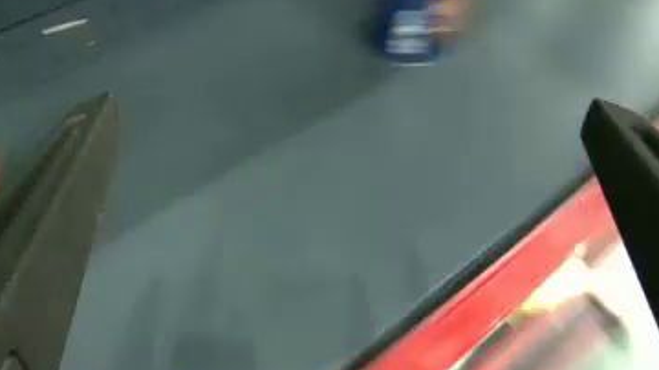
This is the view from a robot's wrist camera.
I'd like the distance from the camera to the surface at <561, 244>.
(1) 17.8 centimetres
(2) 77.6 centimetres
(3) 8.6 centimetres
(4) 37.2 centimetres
(4) 37.2 centimetres
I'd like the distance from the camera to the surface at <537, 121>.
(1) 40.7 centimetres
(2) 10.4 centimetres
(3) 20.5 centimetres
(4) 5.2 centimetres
(1) 40.7 centimetres
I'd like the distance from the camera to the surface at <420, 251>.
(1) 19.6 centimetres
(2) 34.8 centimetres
(2) 34.8 centimetres
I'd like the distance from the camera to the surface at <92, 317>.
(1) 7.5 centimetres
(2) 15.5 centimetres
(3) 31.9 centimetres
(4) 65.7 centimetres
(3) 31.9 centimetres
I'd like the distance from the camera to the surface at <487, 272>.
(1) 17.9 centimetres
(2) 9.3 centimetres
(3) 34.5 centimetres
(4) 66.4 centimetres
(3) 34.5 centimetres
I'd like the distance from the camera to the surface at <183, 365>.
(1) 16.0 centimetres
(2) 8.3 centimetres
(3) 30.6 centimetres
(3) 30.6 centimetres
